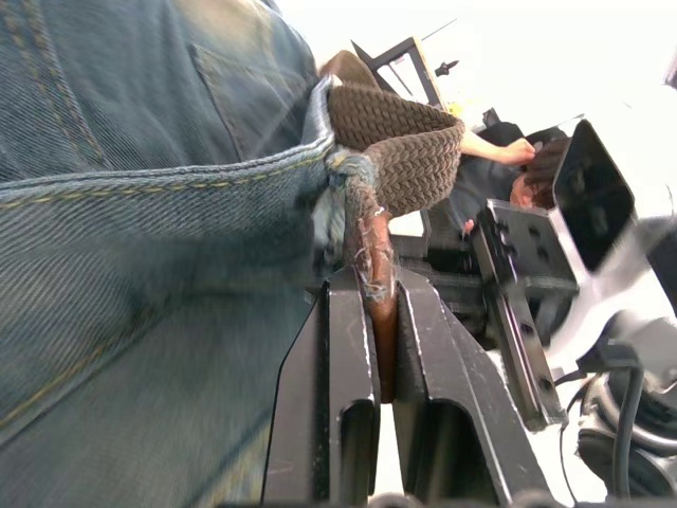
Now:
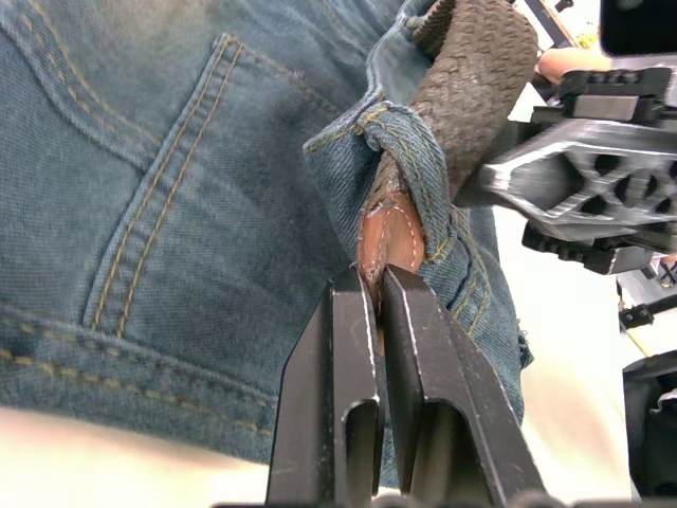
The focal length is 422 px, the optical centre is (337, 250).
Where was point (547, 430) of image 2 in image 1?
out of view
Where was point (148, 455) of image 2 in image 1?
out of view
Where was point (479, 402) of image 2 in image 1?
on the gripper
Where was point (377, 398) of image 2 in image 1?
on the gripper
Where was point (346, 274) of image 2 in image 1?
on the gripper
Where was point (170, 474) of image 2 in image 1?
out of view
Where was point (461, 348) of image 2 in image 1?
on the gripper
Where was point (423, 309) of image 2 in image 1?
on the gripper
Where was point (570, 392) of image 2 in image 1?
out of view
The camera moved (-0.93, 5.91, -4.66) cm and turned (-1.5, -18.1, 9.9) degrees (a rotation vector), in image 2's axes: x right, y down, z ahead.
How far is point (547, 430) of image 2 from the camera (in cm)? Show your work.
Match in image 1: out of view, so can't triangulate
Estimated depth ≈ 19.0 cm
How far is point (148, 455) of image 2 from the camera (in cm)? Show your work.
Match in image 1: out of view, so can't triangulate
Estimated depth ≈ 9.3 cm
